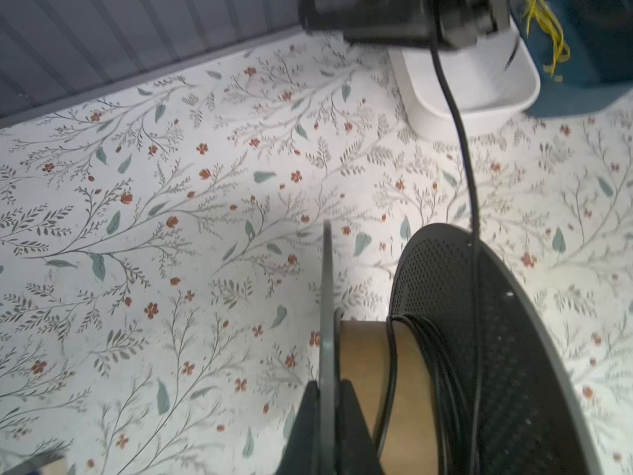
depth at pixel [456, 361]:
12.1 centimeters.
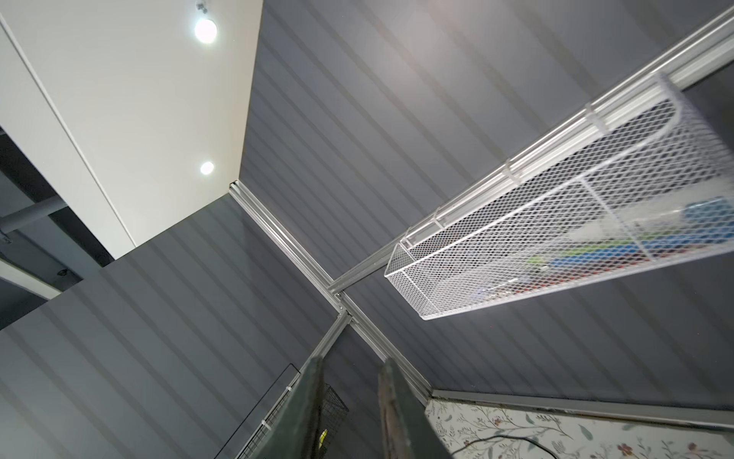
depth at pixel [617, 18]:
24.6 centimeters.
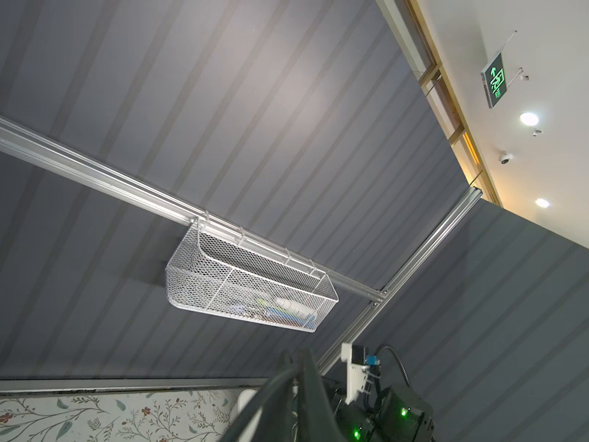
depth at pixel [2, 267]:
39.9 centimeters.
